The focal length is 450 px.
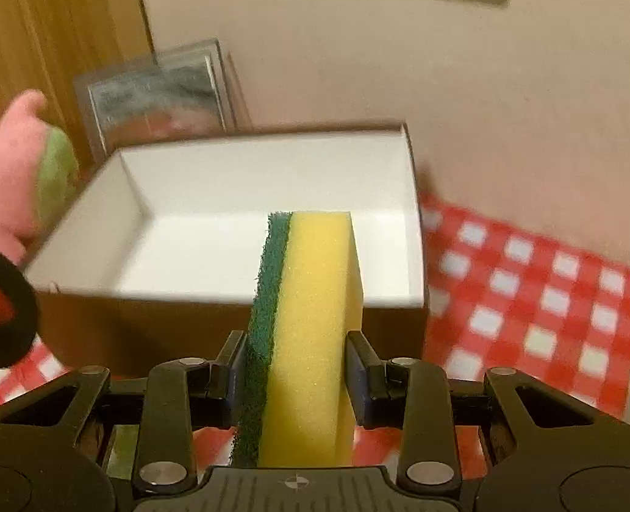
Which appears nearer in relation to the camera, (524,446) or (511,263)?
(524,446)

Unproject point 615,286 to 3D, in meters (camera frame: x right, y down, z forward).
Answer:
(0.312, 0.036, 0.398)

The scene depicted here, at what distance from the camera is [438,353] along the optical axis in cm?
37.9

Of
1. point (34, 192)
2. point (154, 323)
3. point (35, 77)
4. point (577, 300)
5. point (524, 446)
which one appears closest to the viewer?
point (524, 446)

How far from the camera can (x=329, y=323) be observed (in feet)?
0.434

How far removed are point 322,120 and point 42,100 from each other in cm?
40.9

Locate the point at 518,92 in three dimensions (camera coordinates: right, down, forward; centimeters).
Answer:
(20.4, -16.0, 40.0)

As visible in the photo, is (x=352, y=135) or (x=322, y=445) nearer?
(x=322, y=445)

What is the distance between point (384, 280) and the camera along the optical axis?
0.453m

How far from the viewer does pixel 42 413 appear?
0.073 m

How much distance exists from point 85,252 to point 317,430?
40.7 cm

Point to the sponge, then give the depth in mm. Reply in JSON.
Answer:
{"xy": [310, 330], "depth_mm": 131}

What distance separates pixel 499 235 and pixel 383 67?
9.05 inches

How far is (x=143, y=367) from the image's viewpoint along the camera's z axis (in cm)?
36.5

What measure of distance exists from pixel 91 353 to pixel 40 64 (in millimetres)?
479

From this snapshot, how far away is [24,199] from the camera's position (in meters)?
0.502

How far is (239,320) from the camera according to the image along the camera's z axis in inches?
11.77

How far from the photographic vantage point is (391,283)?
1.468 ft
